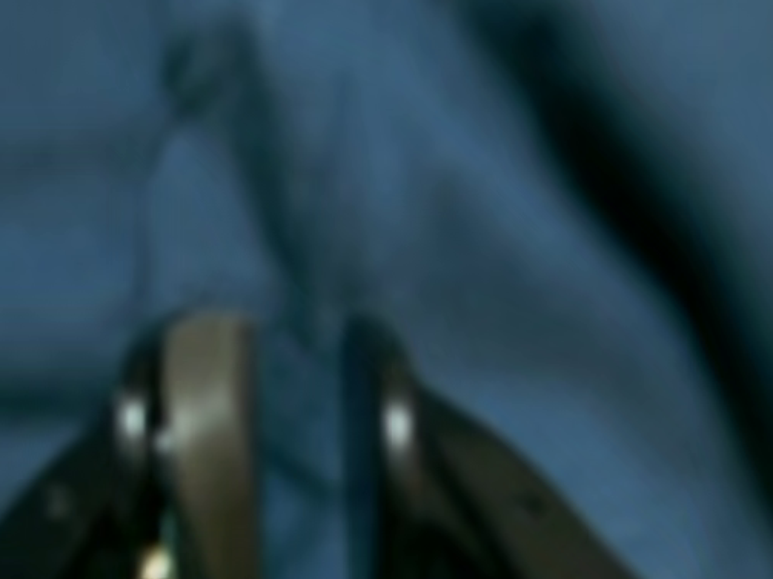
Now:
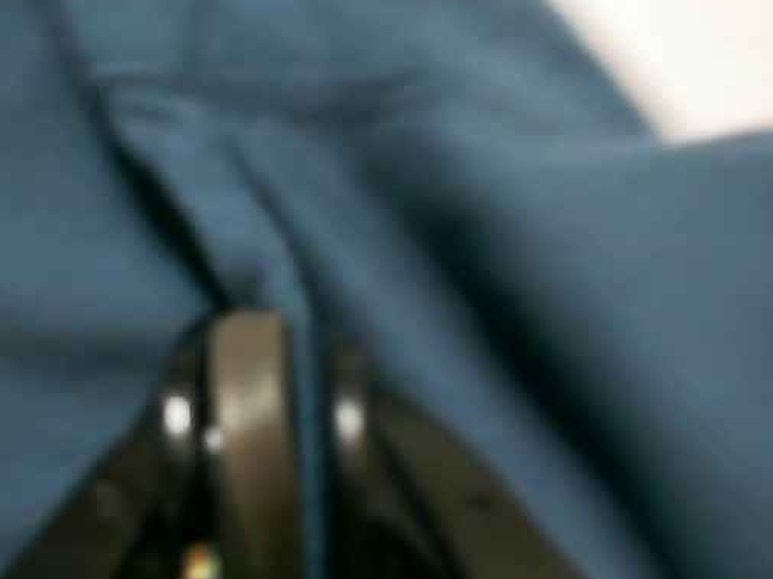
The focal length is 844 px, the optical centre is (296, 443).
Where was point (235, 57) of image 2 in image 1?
out of view
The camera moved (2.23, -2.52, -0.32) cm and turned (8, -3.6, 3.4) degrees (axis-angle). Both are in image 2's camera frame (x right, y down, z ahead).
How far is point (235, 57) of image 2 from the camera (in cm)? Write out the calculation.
In image 1: out of view, so can't triangulate
Depth ≈ 13.6 cm
